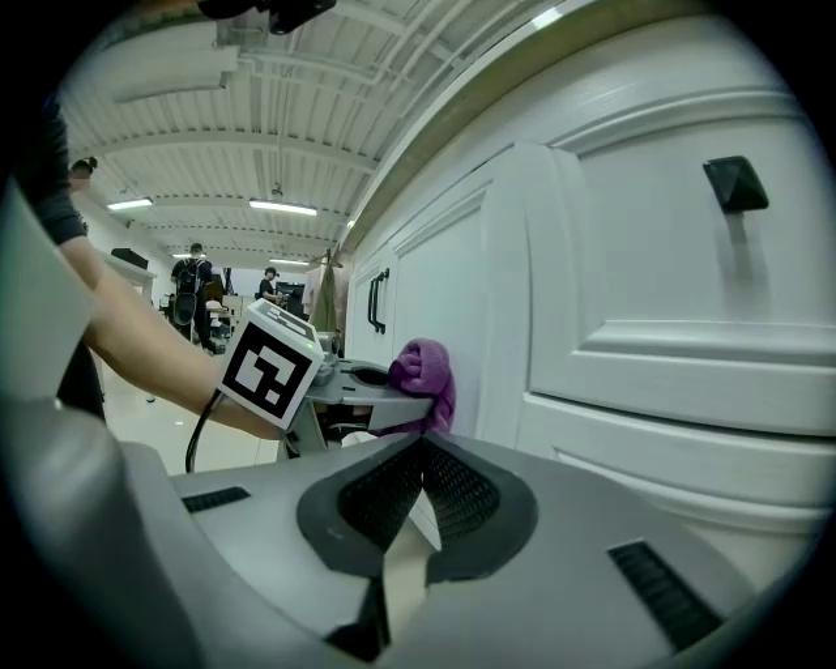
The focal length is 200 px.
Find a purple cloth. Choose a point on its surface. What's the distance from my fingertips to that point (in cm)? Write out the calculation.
Where the fingertips would meet: at (411, 429), depth: about 10.7 cm
Purple cloth: at (422, 370), depth: about 18.3 cm
Ahead = object depth - fingertip depth = 18.3 - 10.7 = 7.6 cm
Right of the fingertips: about 0.6 cm
Down from the fingertips: about -2.1 cm
Straight-line distance = sqrt(ahead^2 + right^2 + down^2) = sqrt(7.6^2 + 0.6^2 + (-2.1)^2) = 7.9 cm
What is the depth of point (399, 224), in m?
0.335
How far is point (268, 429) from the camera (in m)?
0.143
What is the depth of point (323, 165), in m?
2.176
